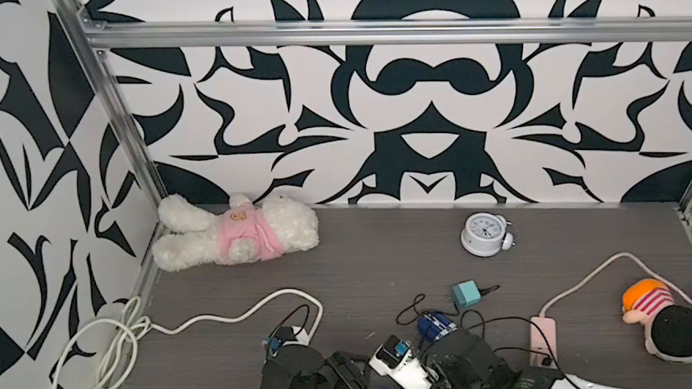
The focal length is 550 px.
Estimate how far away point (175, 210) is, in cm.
108.5
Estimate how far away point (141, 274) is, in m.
1.172
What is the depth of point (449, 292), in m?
1.059
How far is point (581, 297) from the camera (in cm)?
107.6
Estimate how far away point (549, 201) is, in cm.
125.9
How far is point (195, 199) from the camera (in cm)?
111.7
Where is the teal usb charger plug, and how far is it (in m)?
(467, 292), 1.051 m
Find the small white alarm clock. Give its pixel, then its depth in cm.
(483, 233), 112.6 cm
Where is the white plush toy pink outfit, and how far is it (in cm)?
(191, 237), 103.3 cm
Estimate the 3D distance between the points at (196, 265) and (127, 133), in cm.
29.9
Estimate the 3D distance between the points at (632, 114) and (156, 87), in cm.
91.3
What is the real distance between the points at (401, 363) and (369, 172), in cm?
58.4
